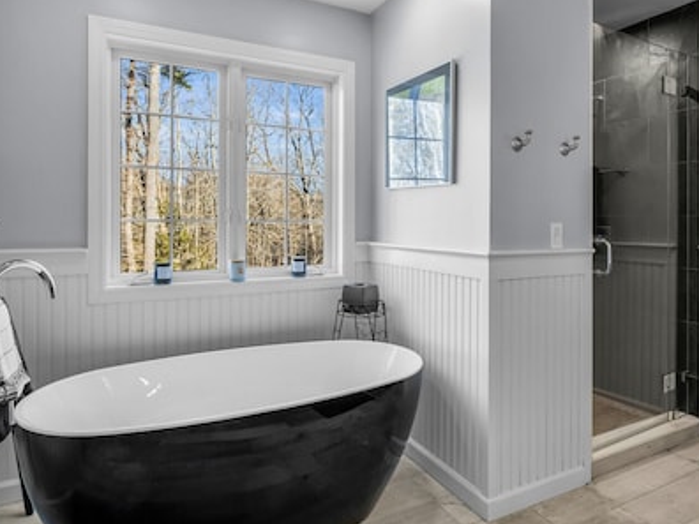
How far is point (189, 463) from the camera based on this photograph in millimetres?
1684

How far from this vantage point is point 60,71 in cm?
244

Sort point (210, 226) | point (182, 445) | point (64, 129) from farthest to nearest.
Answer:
1. point (210, 226)
2. point (64, 129)
3. point (182, 445)

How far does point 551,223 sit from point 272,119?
5.45 feet

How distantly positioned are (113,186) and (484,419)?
6.84 ft

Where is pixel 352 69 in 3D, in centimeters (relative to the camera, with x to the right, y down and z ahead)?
(2, -113, 303)

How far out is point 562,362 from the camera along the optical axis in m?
2.38

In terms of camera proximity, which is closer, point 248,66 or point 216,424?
point 216,424

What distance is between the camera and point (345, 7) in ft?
9.83

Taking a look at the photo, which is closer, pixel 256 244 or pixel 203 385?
pixel 203 385

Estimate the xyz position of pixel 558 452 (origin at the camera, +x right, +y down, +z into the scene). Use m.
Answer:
(0.97, 0.88, 2.39)

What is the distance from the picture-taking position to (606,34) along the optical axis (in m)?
2.67

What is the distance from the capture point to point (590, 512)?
2.23 meters

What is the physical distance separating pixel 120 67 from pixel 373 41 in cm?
139

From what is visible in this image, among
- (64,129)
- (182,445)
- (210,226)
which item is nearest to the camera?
(182,445)

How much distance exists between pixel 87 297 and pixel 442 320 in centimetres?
167

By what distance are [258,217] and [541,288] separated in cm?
159

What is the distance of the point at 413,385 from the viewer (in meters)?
2.13

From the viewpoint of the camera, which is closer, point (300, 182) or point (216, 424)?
point (216, 424)

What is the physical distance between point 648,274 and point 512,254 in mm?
1301

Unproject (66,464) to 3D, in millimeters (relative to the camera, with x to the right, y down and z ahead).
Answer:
(-824, 593, 1622)

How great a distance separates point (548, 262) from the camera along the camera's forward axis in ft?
7.57

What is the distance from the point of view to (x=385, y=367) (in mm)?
2525
